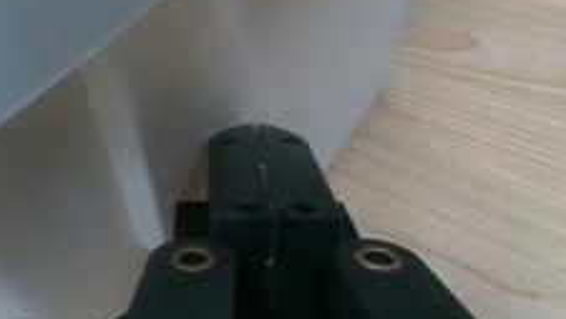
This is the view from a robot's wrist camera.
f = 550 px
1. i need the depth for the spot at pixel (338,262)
7.5 cm
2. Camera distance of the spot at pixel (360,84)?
18.2 cm
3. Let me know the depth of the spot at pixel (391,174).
18.4 cm
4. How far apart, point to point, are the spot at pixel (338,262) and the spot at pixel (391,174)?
11.3 cm
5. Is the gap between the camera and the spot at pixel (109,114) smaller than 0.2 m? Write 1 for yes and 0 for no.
1
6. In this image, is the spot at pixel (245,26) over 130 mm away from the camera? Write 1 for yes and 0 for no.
0
